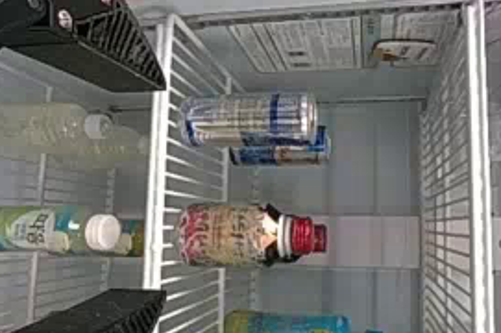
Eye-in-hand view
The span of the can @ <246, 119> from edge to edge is 0.048m.
